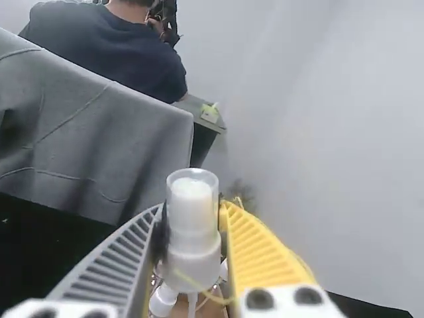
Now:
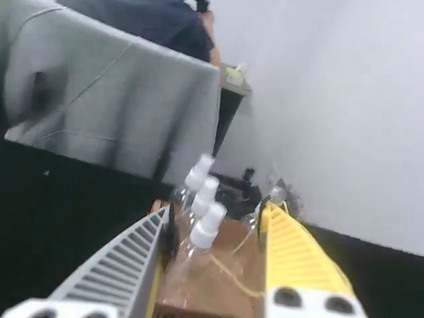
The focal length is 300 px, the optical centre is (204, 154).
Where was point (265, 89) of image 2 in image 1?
[239, 128]
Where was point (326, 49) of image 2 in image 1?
[296, 96]
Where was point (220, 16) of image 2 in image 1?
[199, 58]
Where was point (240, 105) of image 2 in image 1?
[214, 142]
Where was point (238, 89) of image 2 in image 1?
[213, 126]
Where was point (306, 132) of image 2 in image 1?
[276, 173]
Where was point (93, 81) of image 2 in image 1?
[64, 120]
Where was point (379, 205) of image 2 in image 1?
[344, 251]
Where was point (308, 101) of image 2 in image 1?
[279, 143]
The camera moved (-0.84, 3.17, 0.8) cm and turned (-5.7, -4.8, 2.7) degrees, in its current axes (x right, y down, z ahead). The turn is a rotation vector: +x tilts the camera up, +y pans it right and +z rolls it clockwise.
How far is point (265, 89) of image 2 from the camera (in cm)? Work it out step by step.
Match in image 1: (239, 128)
Lens distortion: small
With the camera's turn undone = (239, 128) rotated by (5.7, 4.8, -2.7) degrees = (263, 95)
Parallax in y = 95 - 89 = 6 px, too small to triangulate
Depth by eye: about 174.2 cm
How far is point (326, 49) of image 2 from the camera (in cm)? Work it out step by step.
Match in image 1: (296, 96)
Lens distortion: small
With the camera's turn undone = (296, 96) rotated by (5.7, 4.8, -2.7) degrees = (323, 57)
Parallax in y = 57 - 49 = 8 px, too small to triangulate
Depth by eye: about 135.0 cm
